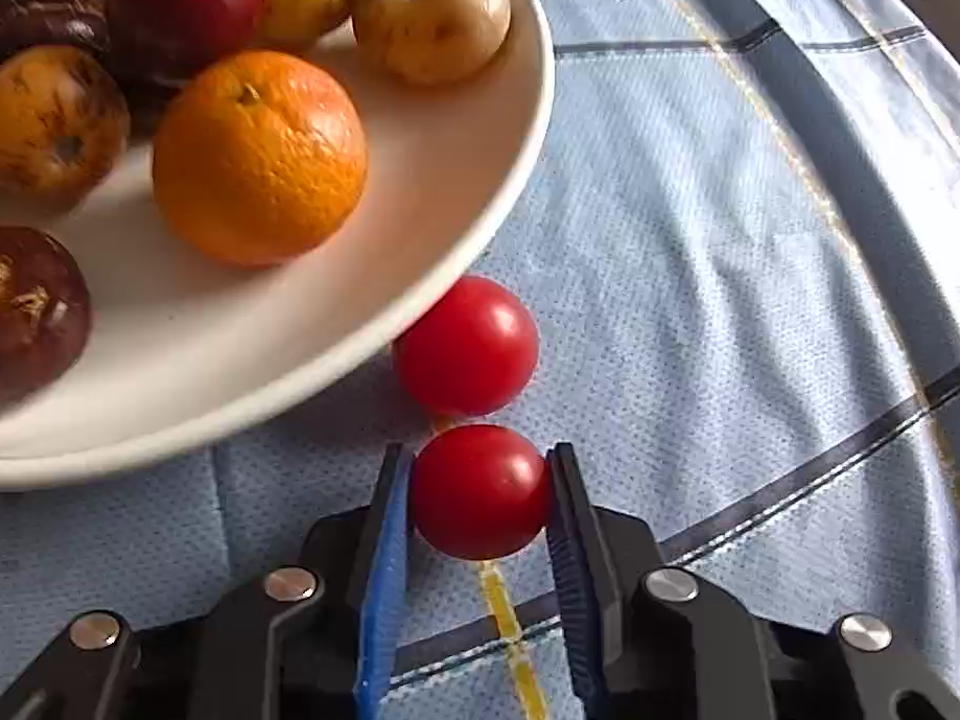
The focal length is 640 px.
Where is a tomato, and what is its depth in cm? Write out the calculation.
Pixel: (477, 478)
Edges: (479, 424), (479, 559)
Size in pixels = 559 − 424 = 135 px
Physical size ≈ 2.5 cm
Depth = focal length × physical size ÷ size in pixels = 640 × 2.5 ÷ 135 = 11.9 cm
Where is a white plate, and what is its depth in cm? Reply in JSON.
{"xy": [200, 350], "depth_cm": 12.7}
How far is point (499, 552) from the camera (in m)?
0.112
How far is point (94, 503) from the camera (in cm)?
11.8
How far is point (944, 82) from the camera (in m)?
0.266
